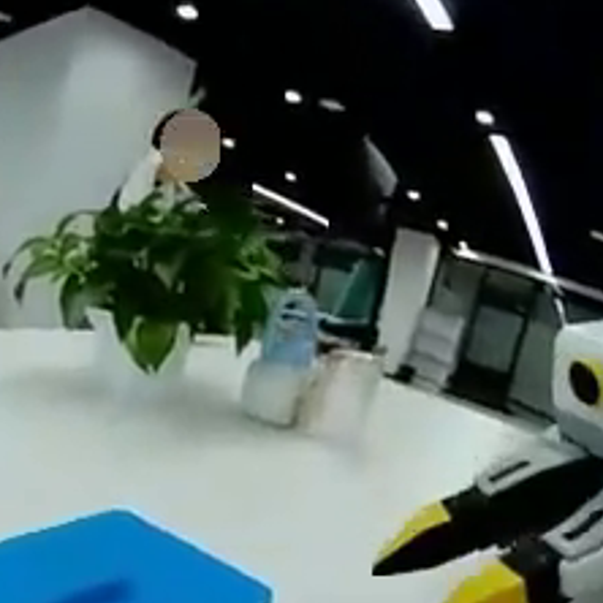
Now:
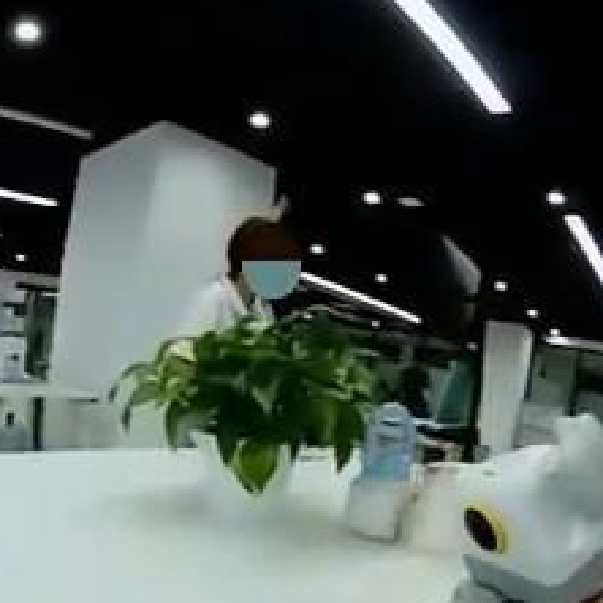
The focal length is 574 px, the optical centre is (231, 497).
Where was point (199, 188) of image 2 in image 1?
[116, 76]
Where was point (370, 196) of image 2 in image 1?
[291, 96]
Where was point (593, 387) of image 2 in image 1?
[496, 302]
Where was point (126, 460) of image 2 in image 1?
[17, 338]
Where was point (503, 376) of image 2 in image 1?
[407, 281]
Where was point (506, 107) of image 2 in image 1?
[449, 24]
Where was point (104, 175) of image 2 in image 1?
[18, 58]
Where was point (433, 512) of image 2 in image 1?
[335, 397]
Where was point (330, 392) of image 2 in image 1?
[234, 271]
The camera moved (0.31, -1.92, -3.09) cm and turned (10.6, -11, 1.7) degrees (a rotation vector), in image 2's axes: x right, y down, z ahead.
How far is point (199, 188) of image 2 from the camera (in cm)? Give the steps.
In image 1: (116, 76)
Lens distortion: too large to triangulate
Depth by eye ≈ 302.9 cm
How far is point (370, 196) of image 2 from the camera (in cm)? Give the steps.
In image 1: (291, 96)
Lens distortion: too large to triangulate
Depth by eye ≈ 376.4 cm
